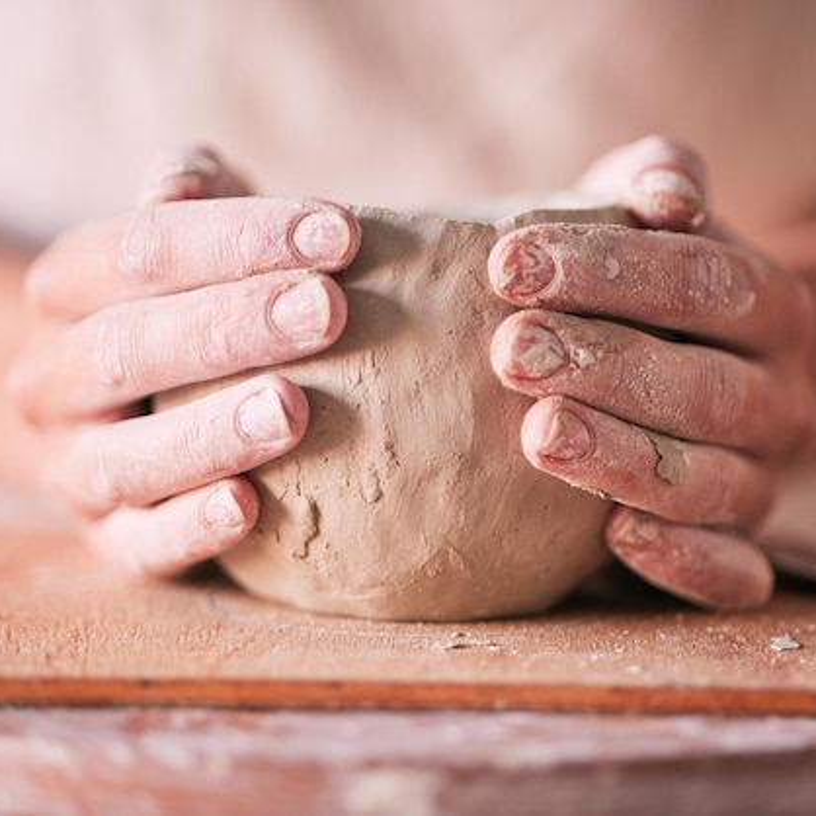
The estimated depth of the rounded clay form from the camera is 17 inches.
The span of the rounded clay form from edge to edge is 3 inches.
